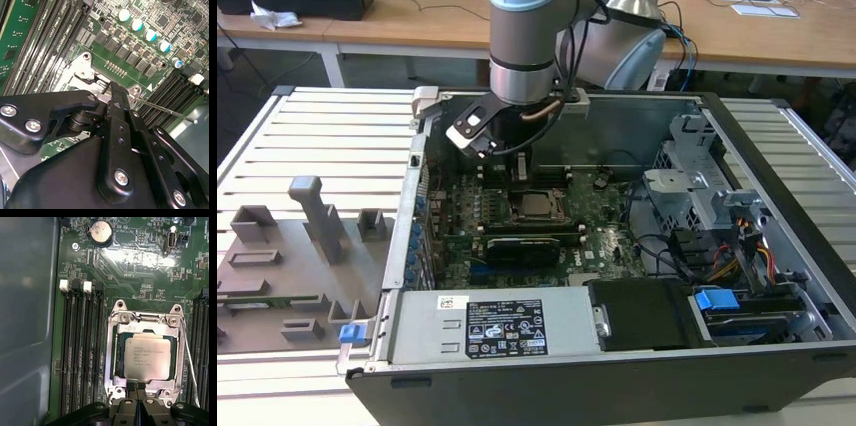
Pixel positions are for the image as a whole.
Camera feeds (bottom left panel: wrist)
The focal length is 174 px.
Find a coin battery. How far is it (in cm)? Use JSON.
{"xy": [99, 233], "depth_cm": 15.9}
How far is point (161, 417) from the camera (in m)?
0.092
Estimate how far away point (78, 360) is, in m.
0.166
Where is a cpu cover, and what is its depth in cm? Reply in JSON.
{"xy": [111, 361], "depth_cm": 16.6}
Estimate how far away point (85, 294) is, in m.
0.156
